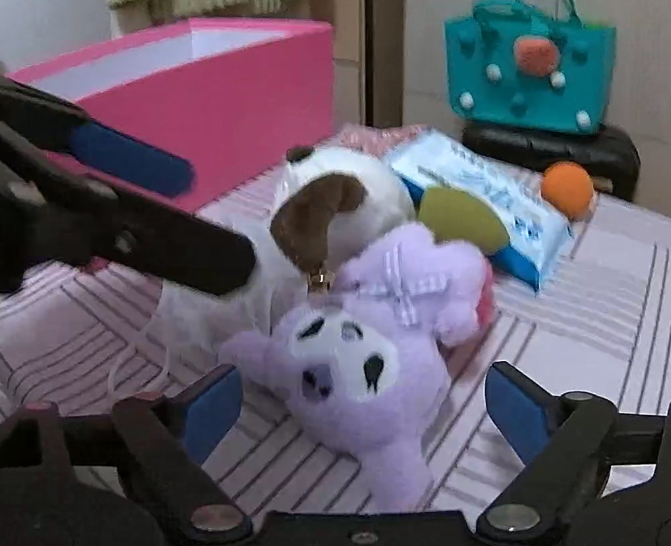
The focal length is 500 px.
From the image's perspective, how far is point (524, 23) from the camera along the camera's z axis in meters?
0.770

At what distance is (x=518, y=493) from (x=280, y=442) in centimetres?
15.0

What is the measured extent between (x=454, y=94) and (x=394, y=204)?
2.550 feet

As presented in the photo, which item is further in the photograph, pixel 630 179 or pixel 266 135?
pixel 630 179

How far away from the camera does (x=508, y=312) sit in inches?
10.31

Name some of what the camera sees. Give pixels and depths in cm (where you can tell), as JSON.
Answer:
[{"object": "purple plush", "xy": [357, 352], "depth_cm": 18.4}, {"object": "orange ball", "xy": [568, 188], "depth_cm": 32.8}, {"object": "blue tissue pack", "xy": [479, 190]}, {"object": "pink box", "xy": [208, 89], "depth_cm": 32.9}]

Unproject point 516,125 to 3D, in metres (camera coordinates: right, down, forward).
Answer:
(0.344, -0.281, 0.889)

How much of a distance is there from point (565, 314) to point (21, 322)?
316 millimetres

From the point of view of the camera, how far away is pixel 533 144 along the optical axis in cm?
85.5

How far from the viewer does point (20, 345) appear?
9.58 inches

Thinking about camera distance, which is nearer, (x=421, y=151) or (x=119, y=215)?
(x=119, y=215)

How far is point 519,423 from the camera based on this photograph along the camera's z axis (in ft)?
0.368

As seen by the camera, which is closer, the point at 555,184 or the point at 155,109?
the point at 155,109

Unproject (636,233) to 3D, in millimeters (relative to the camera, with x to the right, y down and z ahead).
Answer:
(225, -28, 327)

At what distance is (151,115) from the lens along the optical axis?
297mm

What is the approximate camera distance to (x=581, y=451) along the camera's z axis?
0.072 metres

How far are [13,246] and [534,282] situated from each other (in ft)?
0.864

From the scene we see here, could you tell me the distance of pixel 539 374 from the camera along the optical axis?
0.224 m
